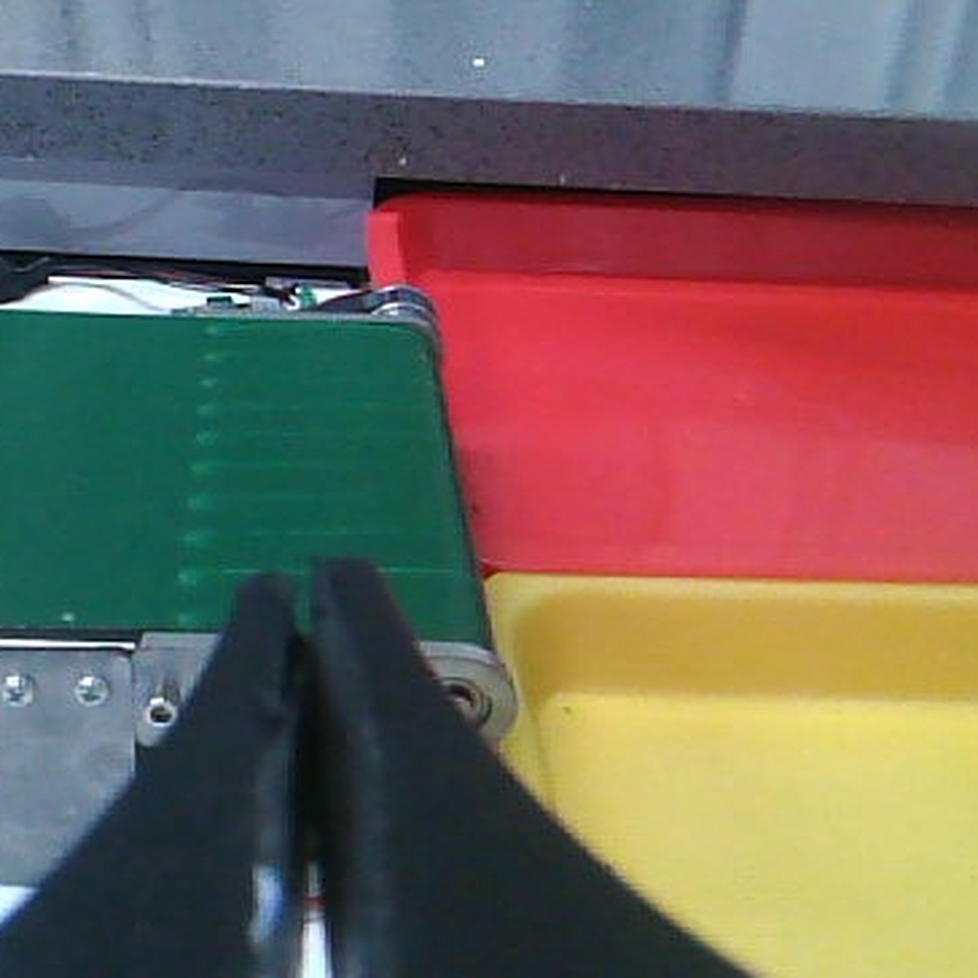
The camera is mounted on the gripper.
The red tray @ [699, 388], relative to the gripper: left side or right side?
That's right.

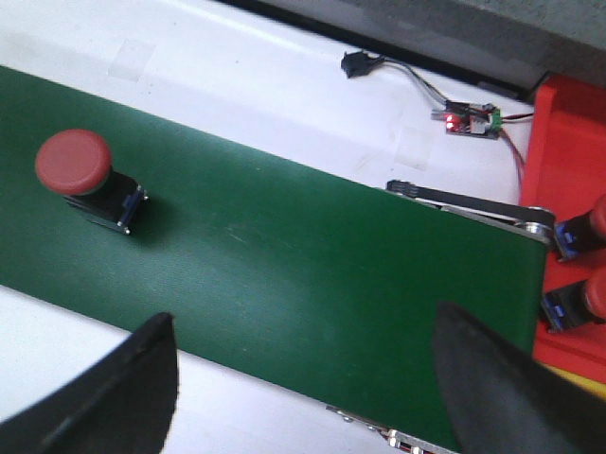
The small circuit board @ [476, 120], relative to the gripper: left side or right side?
That's right.

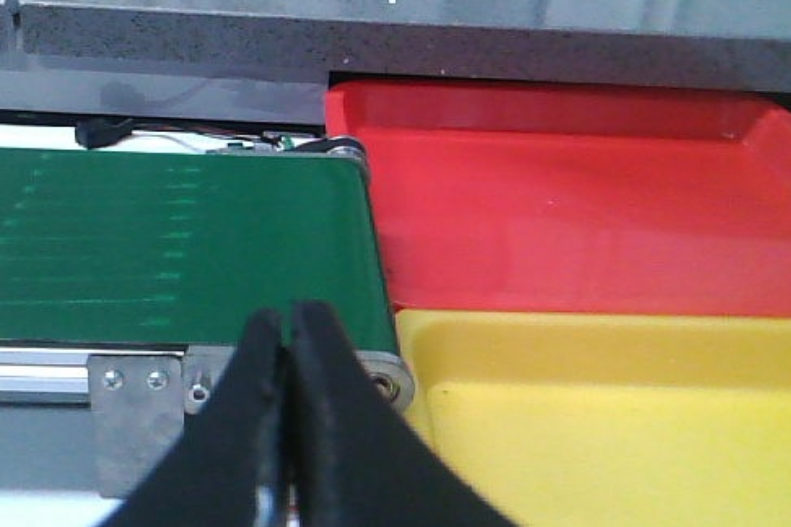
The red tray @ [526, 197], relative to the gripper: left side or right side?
That's right.

